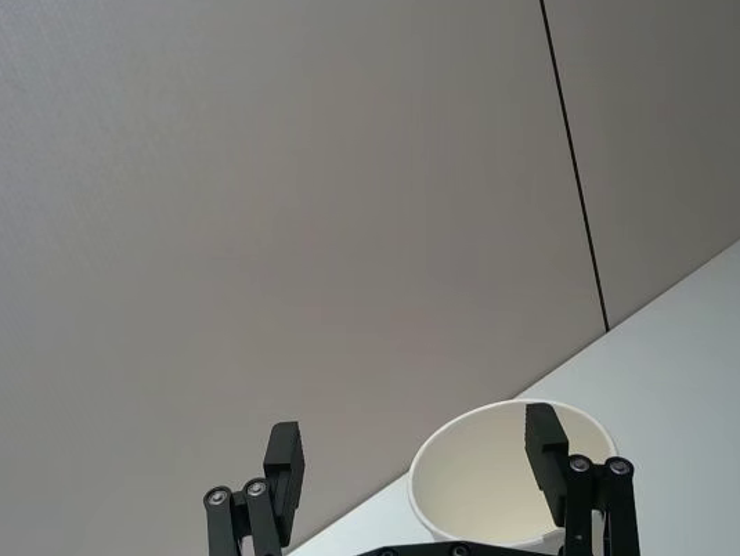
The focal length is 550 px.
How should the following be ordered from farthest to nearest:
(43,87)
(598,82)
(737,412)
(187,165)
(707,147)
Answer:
1. (707,147)
2. (598,82)
3. (737,412)
4. (187,165)
5. (43,87)

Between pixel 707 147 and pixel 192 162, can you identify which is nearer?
pixel 192 162

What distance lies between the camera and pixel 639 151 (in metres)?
0.50

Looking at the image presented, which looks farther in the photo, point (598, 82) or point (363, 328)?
point (598, 82)

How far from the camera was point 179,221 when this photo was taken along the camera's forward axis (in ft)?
1.03

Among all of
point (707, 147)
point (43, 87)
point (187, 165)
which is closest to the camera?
point (43, 87)

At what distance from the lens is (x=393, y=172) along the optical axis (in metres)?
0.38

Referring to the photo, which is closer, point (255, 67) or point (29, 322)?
point (29, 322)

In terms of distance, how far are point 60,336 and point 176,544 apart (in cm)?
14.7

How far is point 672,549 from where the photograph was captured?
0.30 meters

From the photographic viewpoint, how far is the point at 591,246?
19.01 inches

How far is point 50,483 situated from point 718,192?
0.64 meters

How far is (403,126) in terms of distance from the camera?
0.37 m

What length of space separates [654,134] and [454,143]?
0.787ft

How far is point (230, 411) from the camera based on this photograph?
0.35 meters

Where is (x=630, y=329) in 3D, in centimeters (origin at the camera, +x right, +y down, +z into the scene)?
(24.3, 4.8, 50.0)

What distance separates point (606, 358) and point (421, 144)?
25.2 cm

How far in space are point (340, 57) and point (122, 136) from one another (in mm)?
141

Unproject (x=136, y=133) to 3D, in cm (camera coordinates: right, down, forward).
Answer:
(-12.7, -7.9, 29.6)

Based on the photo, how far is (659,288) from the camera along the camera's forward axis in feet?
1.77

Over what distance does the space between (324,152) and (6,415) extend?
0.742 ft

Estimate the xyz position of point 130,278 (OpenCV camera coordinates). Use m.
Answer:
(-0.132, 0.000, 0.306)

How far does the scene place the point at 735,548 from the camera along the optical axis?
28.7 cm
